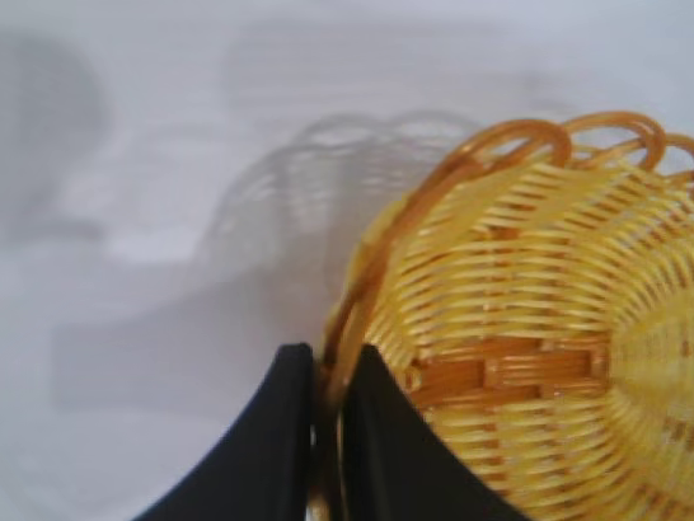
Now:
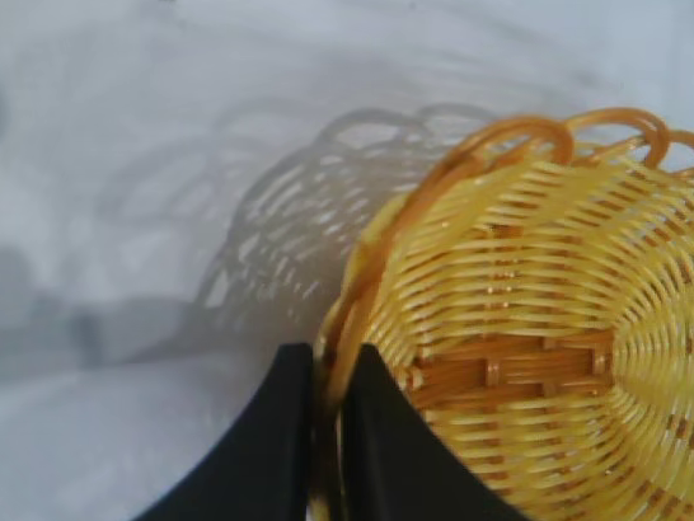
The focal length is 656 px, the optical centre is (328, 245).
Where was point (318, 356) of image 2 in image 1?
on the gripper
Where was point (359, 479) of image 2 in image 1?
on the gripper
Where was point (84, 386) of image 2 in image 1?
out of view
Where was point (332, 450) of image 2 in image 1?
on the gripper
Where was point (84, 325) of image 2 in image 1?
out of view
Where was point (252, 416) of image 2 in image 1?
on the gripper
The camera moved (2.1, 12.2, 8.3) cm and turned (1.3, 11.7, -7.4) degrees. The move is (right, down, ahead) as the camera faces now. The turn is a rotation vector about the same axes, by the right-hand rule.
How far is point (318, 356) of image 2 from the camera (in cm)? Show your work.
Match in image 1: it moves with the camera, so can't triangulate
Depth ~ 11.4 cm
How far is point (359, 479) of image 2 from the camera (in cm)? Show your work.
Match in image 1: it moves with the camera, so can't triangulate
Depth ~ 7.8 cm
